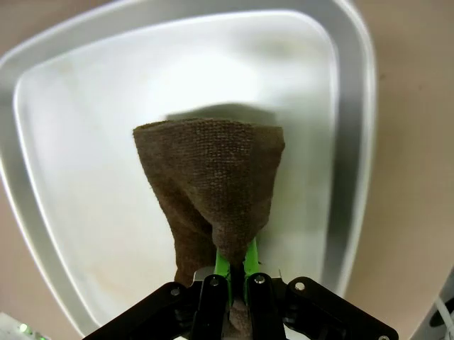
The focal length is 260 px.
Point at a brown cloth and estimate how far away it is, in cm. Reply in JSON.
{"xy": [210, 169], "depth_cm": 10.9}
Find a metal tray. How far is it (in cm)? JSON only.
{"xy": [126, 65], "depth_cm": 15.3}
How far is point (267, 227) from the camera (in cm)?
18.4
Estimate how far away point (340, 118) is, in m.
0.146
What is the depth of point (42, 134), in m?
0.182
